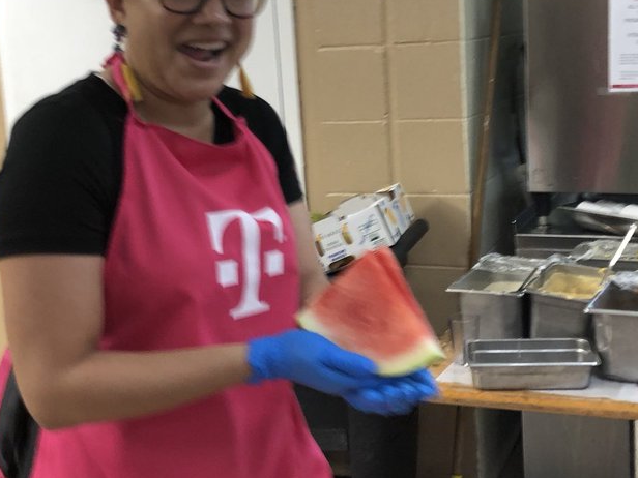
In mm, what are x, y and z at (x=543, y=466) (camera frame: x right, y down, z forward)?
(654, 662, 2855)

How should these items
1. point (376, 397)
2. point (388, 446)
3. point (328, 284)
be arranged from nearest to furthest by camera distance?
point (376, 397), point (328, 284), point (388, 446)

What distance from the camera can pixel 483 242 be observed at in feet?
9.15

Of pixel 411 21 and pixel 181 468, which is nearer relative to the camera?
pixel 181 468

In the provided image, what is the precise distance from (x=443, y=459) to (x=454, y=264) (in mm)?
588

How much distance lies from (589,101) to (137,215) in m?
1.79

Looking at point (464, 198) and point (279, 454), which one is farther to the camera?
point (464, 198)

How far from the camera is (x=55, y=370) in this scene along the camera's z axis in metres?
1.13

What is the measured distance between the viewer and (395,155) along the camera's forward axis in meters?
2.73

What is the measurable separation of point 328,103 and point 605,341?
3.70 feet

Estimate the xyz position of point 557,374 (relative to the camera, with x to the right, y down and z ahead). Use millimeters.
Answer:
(478, 270, 1953)

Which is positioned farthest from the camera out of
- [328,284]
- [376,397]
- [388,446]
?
[388,446]

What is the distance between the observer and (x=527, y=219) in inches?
110

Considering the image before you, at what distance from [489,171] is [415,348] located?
1659 mm

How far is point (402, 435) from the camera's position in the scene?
2577 millimetres

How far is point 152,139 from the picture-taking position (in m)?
1.23

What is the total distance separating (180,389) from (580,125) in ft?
6.04

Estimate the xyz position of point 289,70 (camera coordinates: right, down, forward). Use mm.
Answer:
(-85, -488, 2801)

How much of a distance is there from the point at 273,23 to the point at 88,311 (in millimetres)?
1821

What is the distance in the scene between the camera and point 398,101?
2.68 metres

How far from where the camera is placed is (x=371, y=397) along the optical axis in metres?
1.18

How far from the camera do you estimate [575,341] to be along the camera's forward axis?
6.72ft
